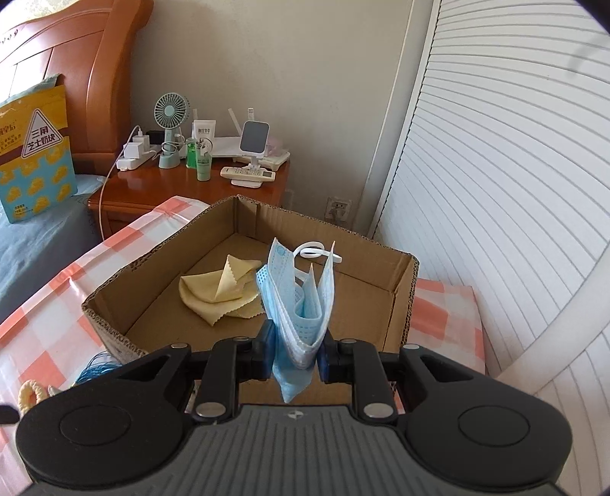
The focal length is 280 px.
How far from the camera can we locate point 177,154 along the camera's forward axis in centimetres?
71.1

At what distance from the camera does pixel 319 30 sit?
2.055 feet

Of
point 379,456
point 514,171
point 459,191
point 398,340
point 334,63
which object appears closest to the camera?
point 379,456

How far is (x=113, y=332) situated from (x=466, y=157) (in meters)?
0.595

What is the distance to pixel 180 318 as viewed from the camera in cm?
27.5

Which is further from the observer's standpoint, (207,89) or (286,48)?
(207,89)

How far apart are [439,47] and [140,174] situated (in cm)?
87.9

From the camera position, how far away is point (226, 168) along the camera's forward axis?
674 millimetres

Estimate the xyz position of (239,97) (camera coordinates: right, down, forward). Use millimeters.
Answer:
(-176, -517, 770)

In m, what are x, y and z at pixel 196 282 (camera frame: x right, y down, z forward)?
(-0.102, 0.021, 0.283)

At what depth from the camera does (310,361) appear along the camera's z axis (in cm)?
11.2

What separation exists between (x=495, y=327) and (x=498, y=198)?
7.77 inches

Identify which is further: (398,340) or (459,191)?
(459,191)

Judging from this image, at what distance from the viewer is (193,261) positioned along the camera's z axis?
33.4 cm

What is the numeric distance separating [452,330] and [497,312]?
87 millimetres

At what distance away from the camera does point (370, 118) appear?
79.4 centimetres

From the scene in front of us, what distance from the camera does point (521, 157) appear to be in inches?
11.61

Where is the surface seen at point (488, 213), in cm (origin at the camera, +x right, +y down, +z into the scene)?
(31.4, -8.0, 38.0)

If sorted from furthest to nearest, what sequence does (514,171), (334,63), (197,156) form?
1. (334,63)
2. (197,156)
3. (514,171)

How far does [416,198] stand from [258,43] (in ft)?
2.119

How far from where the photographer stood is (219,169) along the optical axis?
72.2 cm

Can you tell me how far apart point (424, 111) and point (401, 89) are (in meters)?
0.143

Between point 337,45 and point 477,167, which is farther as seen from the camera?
point 337,45
